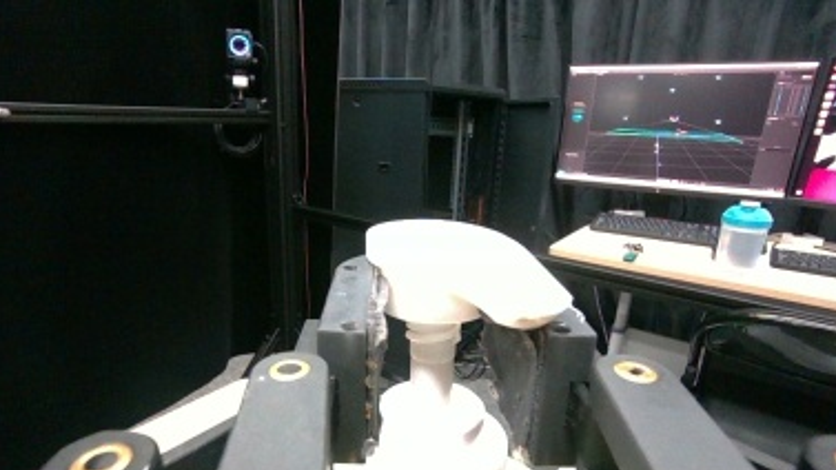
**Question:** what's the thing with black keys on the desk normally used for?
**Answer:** It's a keyboard, used for typing and entering commands on a computer.

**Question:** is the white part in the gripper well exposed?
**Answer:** No, it's quite bright and partly washed out.

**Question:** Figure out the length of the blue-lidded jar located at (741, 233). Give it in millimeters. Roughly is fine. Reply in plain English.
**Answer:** Tip to tip, the blue-lidded jar located at (741, 233) measures about 141 millimetres.

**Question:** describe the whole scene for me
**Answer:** A dark gripper is around a white pump-style dispenser top in the foreground. Behind it are black curtains, a black cabinet and a small camera-like device with a glowing ring mounted on a rail. On the right, a light-topped desk holds keyboards and a teal-lidded cup, with a monitor showing a 3D grid view.

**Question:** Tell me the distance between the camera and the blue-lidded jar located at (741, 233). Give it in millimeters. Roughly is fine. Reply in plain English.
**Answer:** The blue-lidded jar located at (741, 233) has a depth from the camera of 1011 millimetres.

